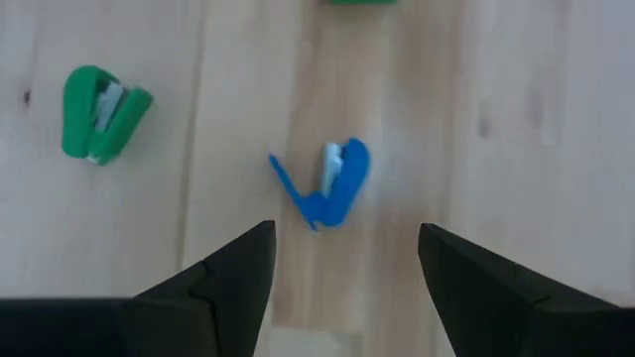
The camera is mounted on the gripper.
Input: how far do the fingers have to go forward to get to the small blue stapler remover seen at [327, 188]
(1) 3.5 cm
(2) 7.5 cm
Output: (1) 3.5 cm
Input: sideways offset the small blue stapler remover seen at [327, 188] vs gripper
Output: 0.6 cm to the left.
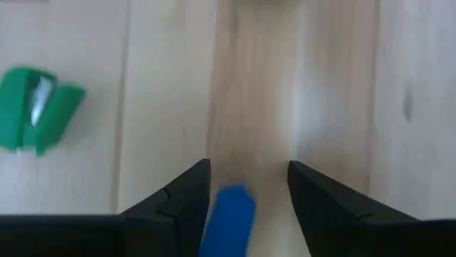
Input: how far do the fingers have to go forward to get to the green stapler remover seen at [39, 107]
Output: 0.8 cm.
Input: sideways offset the green stapler remover seen at [39, 107] vs gripper
(1) 9.8 cm to the left
(2) 9.8 cm to the right
Output: (1) 9.8 cm to the left
